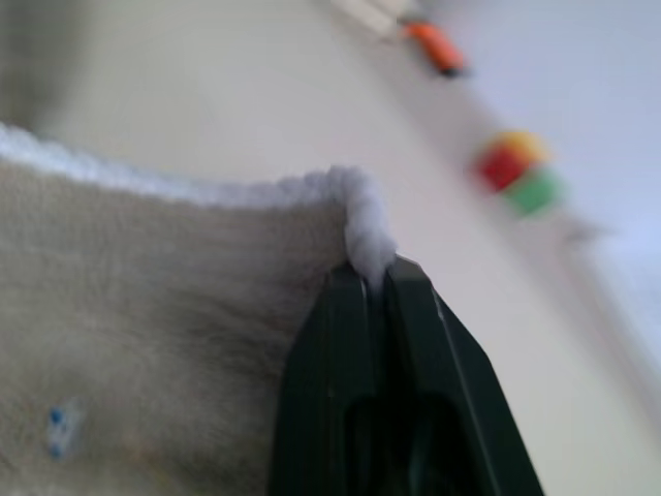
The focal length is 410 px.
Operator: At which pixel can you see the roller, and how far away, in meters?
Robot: I can't answer that: there isn't a roller in the photo.
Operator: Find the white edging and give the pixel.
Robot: (355, 222)
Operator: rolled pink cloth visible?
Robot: No
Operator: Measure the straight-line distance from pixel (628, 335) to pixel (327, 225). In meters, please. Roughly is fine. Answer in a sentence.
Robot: I get 0.45 meters.
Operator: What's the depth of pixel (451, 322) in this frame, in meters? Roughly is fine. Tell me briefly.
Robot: Close to 0.07 meters.
